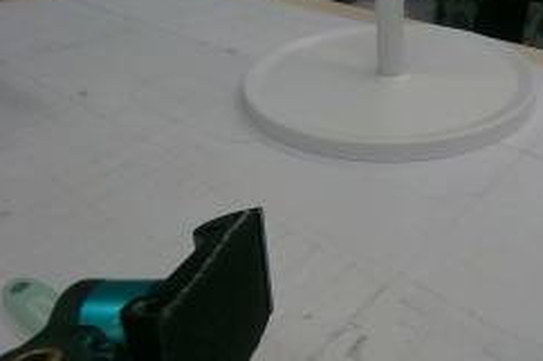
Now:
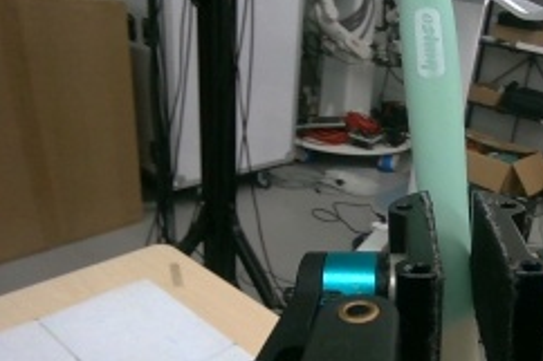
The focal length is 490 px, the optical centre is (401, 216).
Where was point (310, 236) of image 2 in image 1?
hidden
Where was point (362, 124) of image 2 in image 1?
out of view
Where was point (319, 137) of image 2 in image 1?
out of view
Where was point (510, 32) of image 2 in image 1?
out of view
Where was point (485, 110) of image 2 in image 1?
out of view
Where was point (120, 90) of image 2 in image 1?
out of view
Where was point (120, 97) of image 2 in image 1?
out of view
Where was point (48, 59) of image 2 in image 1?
out of view
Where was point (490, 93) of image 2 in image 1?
out of view
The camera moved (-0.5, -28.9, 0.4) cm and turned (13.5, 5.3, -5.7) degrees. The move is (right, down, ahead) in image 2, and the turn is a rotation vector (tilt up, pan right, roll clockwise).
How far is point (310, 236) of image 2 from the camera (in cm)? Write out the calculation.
In image 1: hidden, so can't triangulate
Depth by eye: about 219.6 cm
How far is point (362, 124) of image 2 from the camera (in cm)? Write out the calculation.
In image 1: out of view, so can't triangulate
Depth by eye: about 300.7 cm
